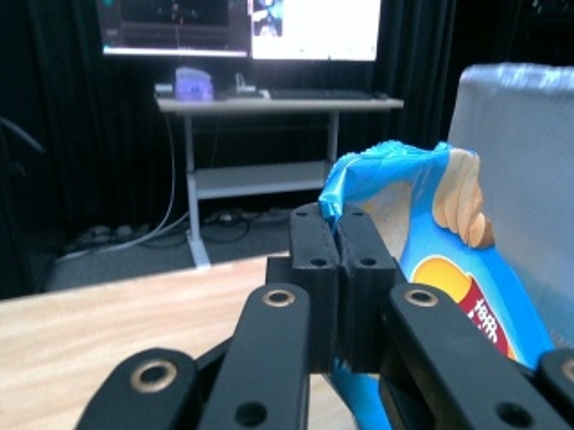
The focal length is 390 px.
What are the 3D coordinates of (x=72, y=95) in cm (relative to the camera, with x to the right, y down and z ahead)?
(-96.9, -54.0, 175.2)

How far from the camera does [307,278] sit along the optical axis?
0.080 metres

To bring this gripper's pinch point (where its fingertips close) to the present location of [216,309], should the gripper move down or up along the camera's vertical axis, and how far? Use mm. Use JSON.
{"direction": "down", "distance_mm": 103}

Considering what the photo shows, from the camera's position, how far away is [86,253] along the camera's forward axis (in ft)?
6.126

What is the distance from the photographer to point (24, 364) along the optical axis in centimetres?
36.6

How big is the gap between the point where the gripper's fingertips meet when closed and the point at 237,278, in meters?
0.415

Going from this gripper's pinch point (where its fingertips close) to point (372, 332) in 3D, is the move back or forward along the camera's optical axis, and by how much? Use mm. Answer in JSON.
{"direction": "back", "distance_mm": 33}

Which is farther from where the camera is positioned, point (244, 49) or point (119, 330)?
point (244, 49)

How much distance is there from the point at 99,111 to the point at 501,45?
1.701 meters

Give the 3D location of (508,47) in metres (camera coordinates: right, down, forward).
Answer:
(0.772, -0.585, 1.347)

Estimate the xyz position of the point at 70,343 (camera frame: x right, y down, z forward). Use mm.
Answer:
(-221, 131, 395)

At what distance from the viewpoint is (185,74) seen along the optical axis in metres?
1.429

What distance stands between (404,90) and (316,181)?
2.721ft

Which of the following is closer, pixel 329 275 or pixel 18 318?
pixel 329 275

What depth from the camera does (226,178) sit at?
2.003 metres

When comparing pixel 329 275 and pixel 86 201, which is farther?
pixel 86 201

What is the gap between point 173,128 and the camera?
1956mm

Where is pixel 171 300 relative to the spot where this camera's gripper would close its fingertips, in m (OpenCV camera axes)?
(-0.148, 0.095, 0.353)

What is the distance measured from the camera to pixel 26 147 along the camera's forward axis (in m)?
1.314

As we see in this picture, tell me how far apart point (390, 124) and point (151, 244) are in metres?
1.557

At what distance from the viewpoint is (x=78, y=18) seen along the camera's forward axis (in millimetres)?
1652

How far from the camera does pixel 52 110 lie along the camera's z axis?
173.0 centimetres

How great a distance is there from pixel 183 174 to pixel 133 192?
0.274 metres

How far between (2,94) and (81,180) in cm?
71.9

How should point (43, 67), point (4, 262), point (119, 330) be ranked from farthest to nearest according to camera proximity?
1. point (43, 67)
2. point (4, 262)
3. point (119, 330)

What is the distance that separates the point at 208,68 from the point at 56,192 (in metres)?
0.917

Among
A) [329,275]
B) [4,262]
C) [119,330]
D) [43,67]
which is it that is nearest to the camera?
[329,275]
